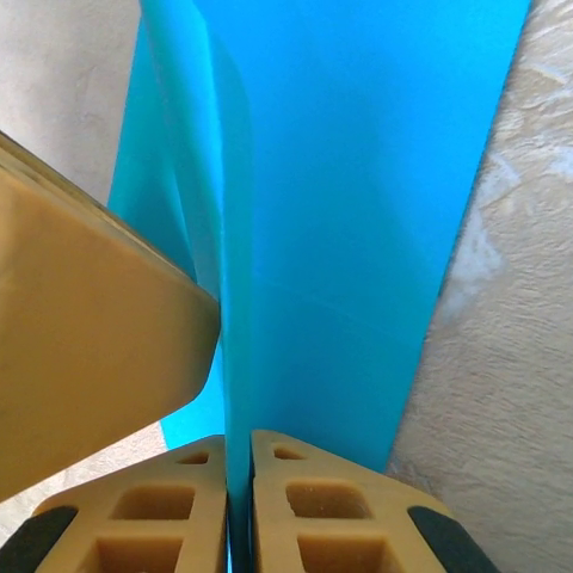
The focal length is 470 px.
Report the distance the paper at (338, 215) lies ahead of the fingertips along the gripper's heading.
1.4 cm.
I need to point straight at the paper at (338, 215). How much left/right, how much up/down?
Right: 1.7 cm and up: 4.5 cm.
